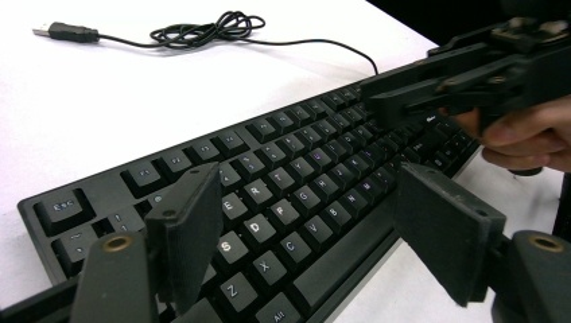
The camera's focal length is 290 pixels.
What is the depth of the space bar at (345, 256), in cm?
15.0
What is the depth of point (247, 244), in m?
0.15
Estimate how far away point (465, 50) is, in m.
0.21
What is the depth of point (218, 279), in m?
0.14
